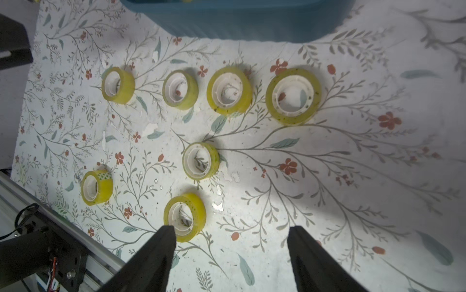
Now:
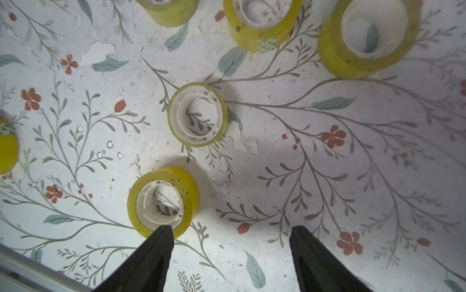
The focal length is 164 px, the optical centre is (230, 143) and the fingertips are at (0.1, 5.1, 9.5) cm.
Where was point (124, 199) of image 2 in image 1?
[162, 215]
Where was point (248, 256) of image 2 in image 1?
[240, 258]
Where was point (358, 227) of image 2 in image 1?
[319, 236]
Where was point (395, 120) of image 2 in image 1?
[332, 150]
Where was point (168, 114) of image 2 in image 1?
[183, 161]
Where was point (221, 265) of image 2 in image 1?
[223, 264]
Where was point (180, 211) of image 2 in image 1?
[192, 222]
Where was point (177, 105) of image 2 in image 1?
[187, 155]
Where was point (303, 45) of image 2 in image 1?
[260, 108]
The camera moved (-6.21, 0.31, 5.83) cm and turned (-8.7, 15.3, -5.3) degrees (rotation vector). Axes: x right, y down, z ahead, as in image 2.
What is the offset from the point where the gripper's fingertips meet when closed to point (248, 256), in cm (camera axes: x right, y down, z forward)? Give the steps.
Same point in image 1: (240, 258)
Lens distortion: small
Without the rotation = (240, 258) rotated by (8.7, -15.3, 5.3) degrees = (188, 225)
Parallax in x = 188 - 248 = -60 px
Pixels from centre = 188 - 230 = -42 px
Depth = (focal length × move right - pixels from centre × move ahead) / parallax = (164 × (-6.21) - (-42) × 5.83) / (-60) = (-1018.44 - (-244.86)) / (-60) = -773.58 / (-60) = 12.9 cm
Right of the camera ≈ 1.4 cm
Down from the camera ≈ 8.3 cm
Offset = (right, down, depth) - fingertips = (1.4, 8.3, 12.9) - (0.1, 5.1, 9.5) = (1.3, 3.2, 3.4) cm
If I closed now, would that point be between the fingertips? no
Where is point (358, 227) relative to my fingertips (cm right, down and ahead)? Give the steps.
Same point in image 1: (319, 236)
Lens distortion: small
Without the rotation = (319, 236) rotated by (8.7, -15.3, 5.3) degrees = (258, 204)
Parallax in x = 258 - 358 = -100 px
Pixels from centre = 258 - 230 = 28 px
Depth = (focal length × move right - pixels from centre × move ahead) / parallax = (164 × (-6.21) - 28 × 5.83) / (-100) = (-1018.44 - 163.24) / (-100) = -1181.68 / (-100) = 11.8 cm
Right of the camera ≈ 9.2 cm
Down from the camera ≈ 5.7 cm
Offset = (right, down, depth) - fingertips = (9.2, 5.7, 11.8) - (0.1, 5.1, 9.5) = (9.1, 0.6, 2.3) cm
If I closed now, would that point be between the fingertips? no
